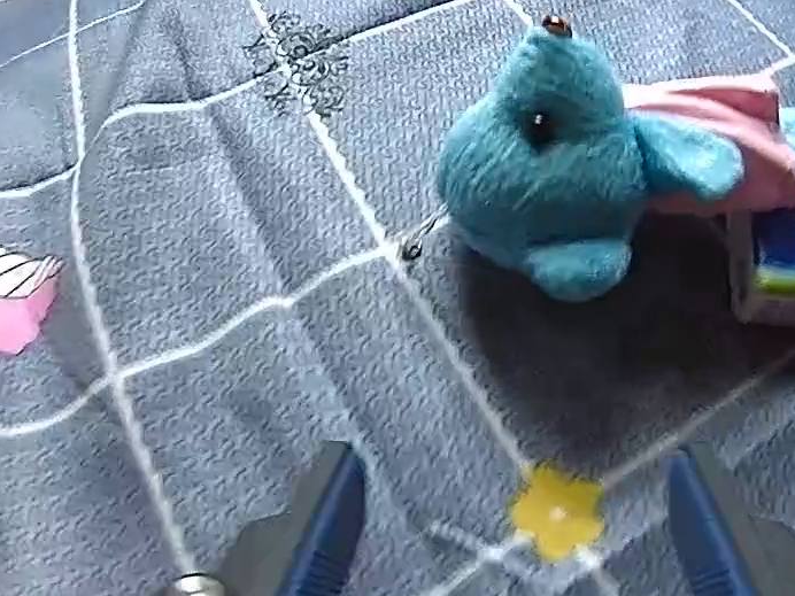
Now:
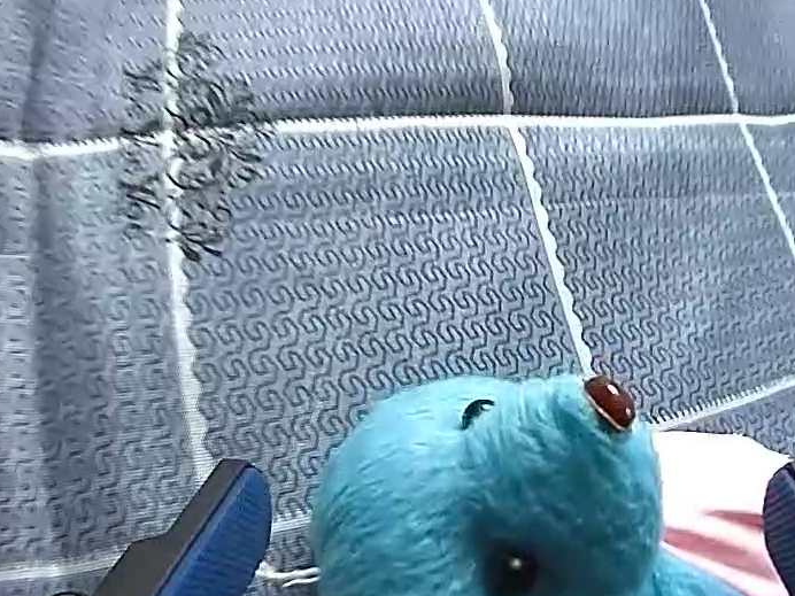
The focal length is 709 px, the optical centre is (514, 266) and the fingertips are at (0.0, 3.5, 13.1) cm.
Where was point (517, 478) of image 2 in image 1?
[521, 77]
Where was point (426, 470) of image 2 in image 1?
[481, 108]
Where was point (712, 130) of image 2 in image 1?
out of view
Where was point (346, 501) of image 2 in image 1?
[448, 151]
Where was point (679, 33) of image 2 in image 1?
out of view
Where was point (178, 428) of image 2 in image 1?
[346, 198]
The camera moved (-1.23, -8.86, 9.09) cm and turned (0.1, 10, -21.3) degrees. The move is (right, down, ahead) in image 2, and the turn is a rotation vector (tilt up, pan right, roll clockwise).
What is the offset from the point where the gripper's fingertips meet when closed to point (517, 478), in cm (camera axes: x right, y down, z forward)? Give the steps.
Match in image 1: (521, 77)
Lens distortion: small
Corrected for the turn = (521, 77) rotated by (-0.1, -10, 21.3) degrees = (468, 70)
Parallax in y = 70 - 478 = -408 px
Pixels from centre = 70 - 266 = -196 px
Depth = (focal length * move down - pixels from centre * move ahead) / parallax = (709 * (-8.86) - (-196) * 9.09) / (-408) = (-6281.74 - (-1781.64)) / (-408) = -4500.1 / (-408) = 11.0 cm
Right of the camera = (x - centre x) * depth / focal length = (517 - 514) * 11.0 / 709 = 0.0 cm
Down from the camera = (y - centre y) * depth / focal length = (478 - 266) * 11.0 / 709 = 3.3 cm
From the fingertips = (right, down, depth) - fingertips = (0.0, 3.3, 11.0) - (0.0, 3.5, 13.1) = (0.0, -0.2, -2.1) cm
Is that point where the fingertips would close? yes
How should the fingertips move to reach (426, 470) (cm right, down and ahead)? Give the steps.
Match in image 1: (481, 108)
Lens distortion: small
Corrected for the turn = (481, 108) rotated by (-0.1, -10, 21.3) degrees = (419, 83)
Parallax in y = 83 - 470 = -387 px
Pixels from centre = 83 - 266 = -183 px
Depth = (focal length * move down - pixels from centre * move ahead) / parallax = (709 * (-8.86) - (-183) * 9.09) / (-387) = (-6281.74 - (-1663.47)) / (-387) = -4618.27 / (-387) = 11.9 cm
Right of the camera = (x - centre x) * depth / focal length = (426 - 514) * 11.9 / 709 = -1.5 cm
Down from the camera = (y - centre y) * depth / focal length = (470 - 266) * 11.9 / 709 = 3.4 cm
From the fingertips = (right, down, depth) - fingertips = (-1.5, 3.4, 11.9) - (0.0, 3.5, 13.1) = (-1.5, -0.1, -1.2) cm
Is that point where the fingertips would close? yes
